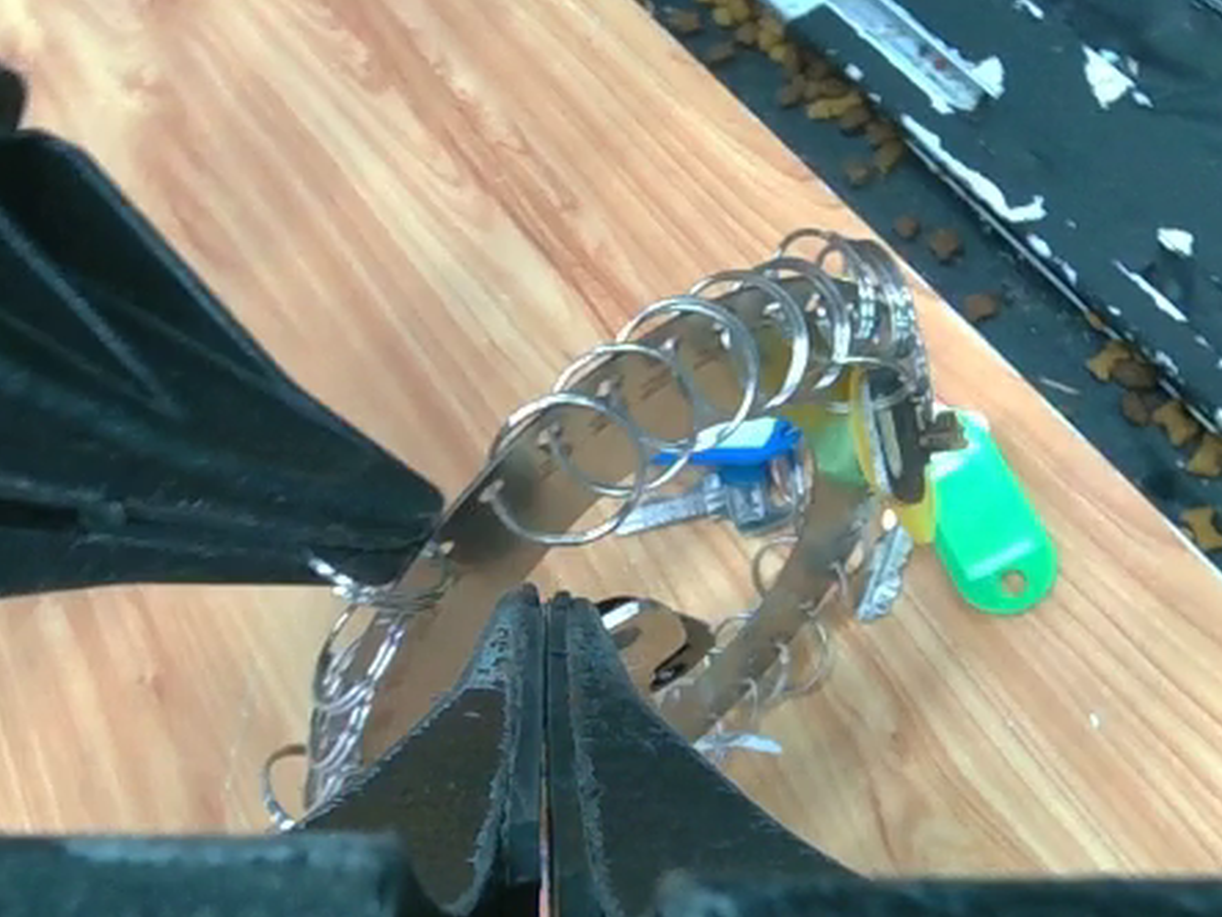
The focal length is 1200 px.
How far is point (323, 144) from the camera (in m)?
0.408
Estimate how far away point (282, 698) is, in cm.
36.5
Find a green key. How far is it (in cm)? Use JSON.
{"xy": [997, 552], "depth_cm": 25.4}
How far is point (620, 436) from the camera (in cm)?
16.9
